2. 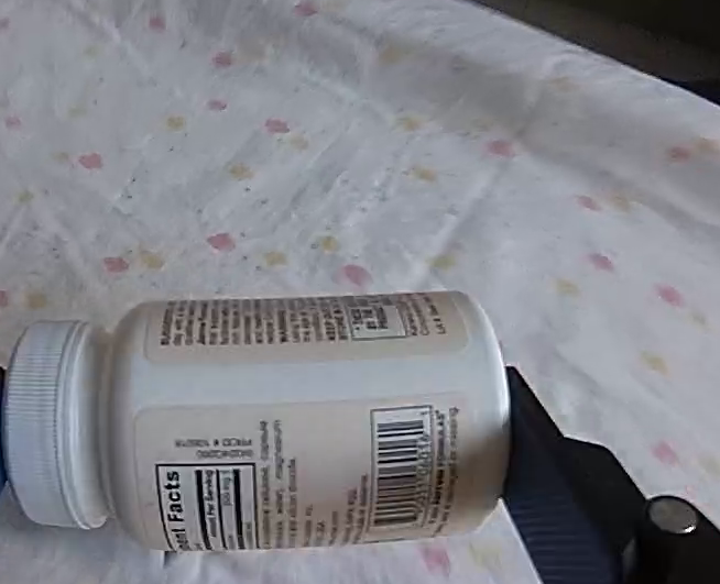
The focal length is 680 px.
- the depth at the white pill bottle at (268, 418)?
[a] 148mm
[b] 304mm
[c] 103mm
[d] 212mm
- [c] 103mm
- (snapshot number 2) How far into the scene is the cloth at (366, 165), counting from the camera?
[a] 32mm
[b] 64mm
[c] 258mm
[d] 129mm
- [c] 258mm
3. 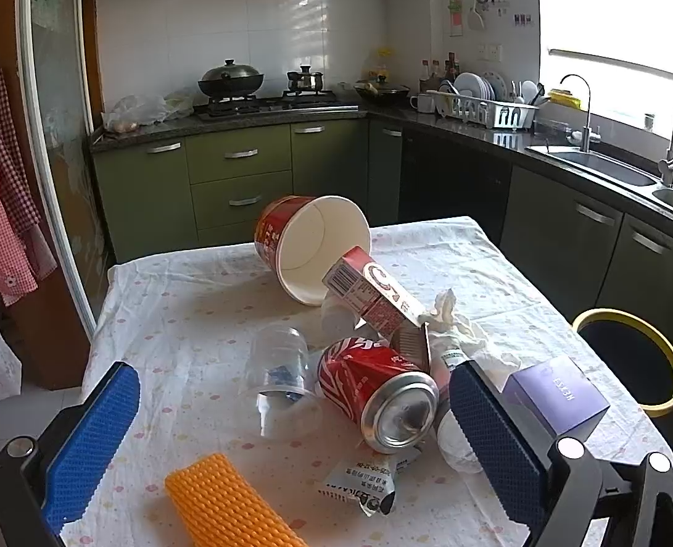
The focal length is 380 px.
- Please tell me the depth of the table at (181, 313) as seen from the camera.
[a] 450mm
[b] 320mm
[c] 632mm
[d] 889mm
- [a] 450mm
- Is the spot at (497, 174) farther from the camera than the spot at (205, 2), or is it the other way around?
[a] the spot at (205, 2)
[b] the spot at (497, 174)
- [a] the spot at (205, 2)
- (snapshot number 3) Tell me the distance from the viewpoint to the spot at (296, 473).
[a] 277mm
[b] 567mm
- [a] 277mm
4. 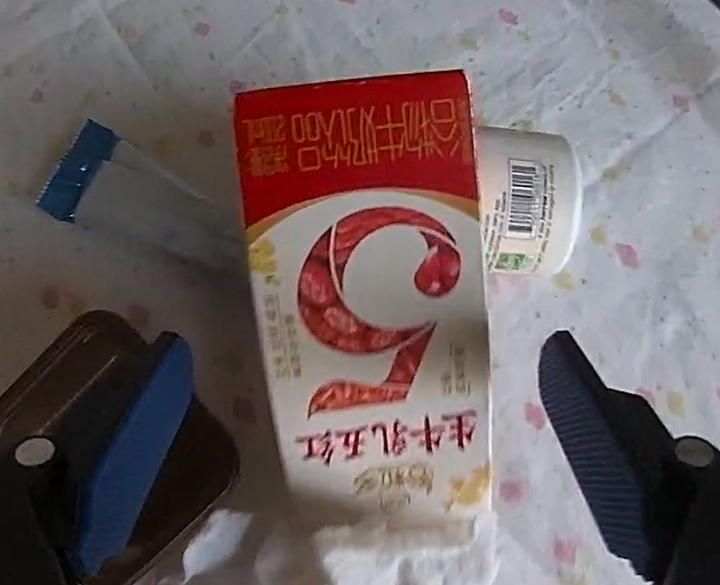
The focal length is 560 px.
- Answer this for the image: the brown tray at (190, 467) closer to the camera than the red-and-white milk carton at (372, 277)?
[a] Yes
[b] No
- [b] No
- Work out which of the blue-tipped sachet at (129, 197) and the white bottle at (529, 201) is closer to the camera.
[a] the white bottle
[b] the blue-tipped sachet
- [a] the white bottle
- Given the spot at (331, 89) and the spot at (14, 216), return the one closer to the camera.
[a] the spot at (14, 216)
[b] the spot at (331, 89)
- [b] the spot at (331, 89)
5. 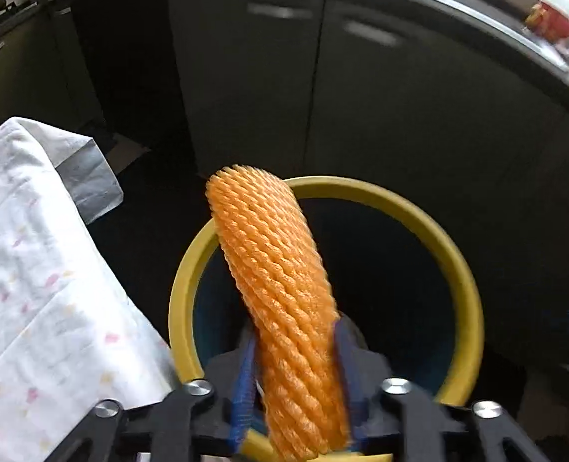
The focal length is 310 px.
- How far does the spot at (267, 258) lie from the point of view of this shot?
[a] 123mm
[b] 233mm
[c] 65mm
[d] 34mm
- [a] 123mm
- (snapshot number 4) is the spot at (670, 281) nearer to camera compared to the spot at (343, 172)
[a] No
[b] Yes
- [a] No
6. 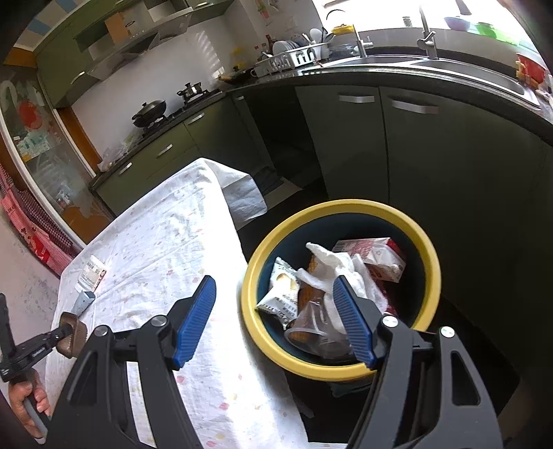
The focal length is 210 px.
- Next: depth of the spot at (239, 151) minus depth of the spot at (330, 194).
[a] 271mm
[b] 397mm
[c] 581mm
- [c] 581mm
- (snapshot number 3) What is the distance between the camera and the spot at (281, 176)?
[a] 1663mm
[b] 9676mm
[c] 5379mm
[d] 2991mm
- [a] 1663mm
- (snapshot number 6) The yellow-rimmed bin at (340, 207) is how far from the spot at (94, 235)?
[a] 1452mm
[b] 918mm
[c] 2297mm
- [a] 1452mm
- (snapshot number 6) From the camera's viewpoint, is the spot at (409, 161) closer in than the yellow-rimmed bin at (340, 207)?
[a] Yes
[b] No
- [b] No
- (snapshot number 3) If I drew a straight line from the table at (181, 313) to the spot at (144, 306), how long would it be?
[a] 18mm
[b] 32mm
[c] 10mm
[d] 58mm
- [d] 58mm
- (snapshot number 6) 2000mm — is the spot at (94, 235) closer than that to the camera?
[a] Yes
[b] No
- [a] Yes
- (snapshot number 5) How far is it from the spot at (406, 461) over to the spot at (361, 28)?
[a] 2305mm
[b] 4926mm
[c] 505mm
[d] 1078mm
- [c] 505mm
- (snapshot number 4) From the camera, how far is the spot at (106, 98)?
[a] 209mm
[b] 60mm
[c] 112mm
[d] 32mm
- [a] 209mm
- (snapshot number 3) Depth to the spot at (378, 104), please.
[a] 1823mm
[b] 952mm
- [a] 1823mm
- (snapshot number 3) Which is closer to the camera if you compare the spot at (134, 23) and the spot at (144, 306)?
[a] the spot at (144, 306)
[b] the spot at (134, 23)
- [a] the spot at (144, 306)
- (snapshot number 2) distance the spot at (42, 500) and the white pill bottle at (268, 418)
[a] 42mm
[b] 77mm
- [a] 42mm
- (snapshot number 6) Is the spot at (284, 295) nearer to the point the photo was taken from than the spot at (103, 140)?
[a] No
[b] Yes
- [b] Yes
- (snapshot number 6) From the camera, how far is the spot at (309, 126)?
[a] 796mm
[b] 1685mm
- [a] 796mm
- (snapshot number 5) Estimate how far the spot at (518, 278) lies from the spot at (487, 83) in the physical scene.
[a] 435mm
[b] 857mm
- [a] 435mm
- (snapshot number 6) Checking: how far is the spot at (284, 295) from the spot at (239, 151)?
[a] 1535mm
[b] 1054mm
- [a] 1535mm
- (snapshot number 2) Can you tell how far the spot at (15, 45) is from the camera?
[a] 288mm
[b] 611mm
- [a] 288mm
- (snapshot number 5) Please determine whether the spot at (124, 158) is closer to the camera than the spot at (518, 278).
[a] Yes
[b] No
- [b] No
